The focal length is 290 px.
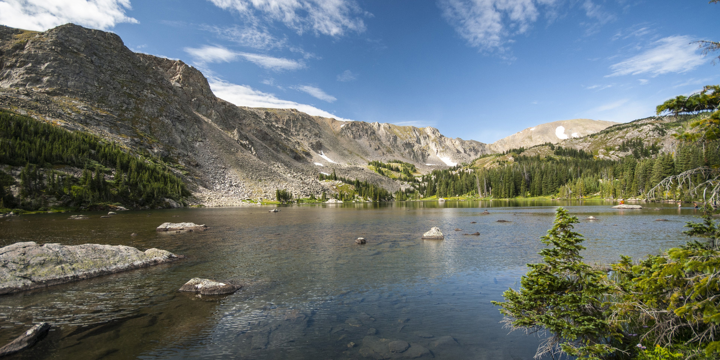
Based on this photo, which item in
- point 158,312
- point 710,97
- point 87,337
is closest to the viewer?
point 710,97

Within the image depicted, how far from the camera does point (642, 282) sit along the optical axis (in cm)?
888

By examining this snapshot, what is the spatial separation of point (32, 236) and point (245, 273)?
133 feet

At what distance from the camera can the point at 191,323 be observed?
50.2ft

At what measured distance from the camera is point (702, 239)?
1706 centimetres

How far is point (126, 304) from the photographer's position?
1750cm

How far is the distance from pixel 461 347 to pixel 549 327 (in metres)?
3.91

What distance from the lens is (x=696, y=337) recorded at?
25.8 ft

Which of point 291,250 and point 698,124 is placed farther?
point 291,250

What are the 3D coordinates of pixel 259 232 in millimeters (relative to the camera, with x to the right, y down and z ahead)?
(-17742, 9218, 51719)

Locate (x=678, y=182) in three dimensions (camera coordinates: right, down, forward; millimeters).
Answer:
(10180, 66, 9391)

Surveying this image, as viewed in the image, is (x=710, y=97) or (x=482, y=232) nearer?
(x=710, y=97)

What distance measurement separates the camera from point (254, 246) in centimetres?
3800

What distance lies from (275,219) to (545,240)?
72766 millimetres

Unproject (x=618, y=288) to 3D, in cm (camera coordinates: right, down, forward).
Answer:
(917, 387, 1043)

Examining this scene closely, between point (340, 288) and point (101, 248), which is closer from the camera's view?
point (340, 288)

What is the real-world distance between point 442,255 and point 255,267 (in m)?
19.0

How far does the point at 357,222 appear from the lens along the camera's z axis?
229 feet

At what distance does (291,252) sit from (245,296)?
48.8 feet

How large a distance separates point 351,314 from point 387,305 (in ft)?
8.33

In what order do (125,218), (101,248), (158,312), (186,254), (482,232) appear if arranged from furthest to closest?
(125,218)
(482,232)
(186,254)
(101,248)
(158,312)

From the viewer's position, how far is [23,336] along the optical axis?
12641 millimetres

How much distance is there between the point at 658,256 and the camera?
10188 mm
